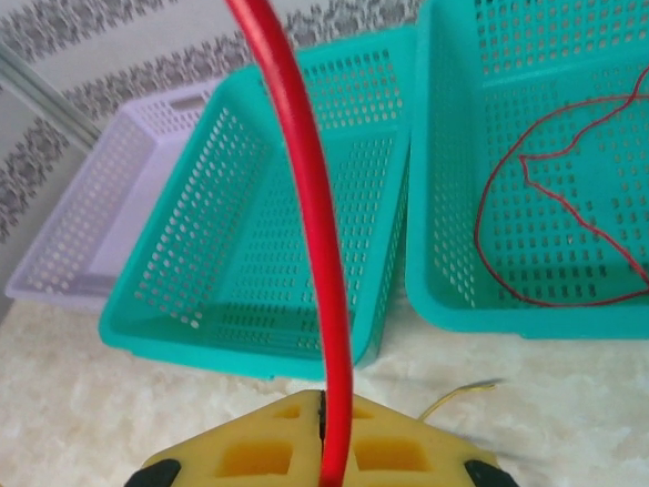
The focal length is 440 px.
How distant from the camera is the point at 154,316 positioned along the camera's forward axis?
1.377 ft

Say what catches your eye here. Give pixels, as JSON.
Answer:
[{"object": "thin red strand", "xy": [545, 199]}, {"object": "red cable", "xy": [300, 144]}]

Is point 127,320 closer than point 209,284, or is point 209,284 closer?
point 127,320

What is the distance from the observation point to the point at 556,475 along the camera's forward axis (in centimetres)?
27.7

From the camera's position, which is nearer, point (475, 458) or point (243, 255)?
point (475, 458)

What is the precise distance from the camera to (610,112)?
1.289 ft

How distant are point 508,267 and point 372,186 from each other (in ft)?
0.566

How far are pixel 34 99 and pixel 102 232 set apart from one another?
0.318m

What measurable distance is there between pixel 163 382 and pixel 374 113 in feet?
1.232

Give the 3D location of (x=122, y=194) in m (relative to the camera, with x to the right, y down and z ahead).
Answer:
(-0.314, -0.076, 0.675)

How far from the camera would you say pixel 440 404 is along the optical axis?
0.329 m

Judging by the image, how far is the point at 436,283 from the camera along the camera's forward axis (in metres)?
0.277

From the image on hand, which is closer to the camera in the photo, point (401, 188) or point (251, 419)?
point (251, 419)

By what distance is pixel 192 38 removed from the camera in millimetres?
615

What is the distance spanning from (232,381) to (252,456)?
0.371m

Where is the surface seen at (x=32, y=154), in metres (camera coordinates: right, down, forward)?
(-0.518, -0.158, 0.766)

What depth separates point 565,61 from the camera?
43.5 cm

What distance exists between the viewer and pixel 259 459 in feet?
0.237
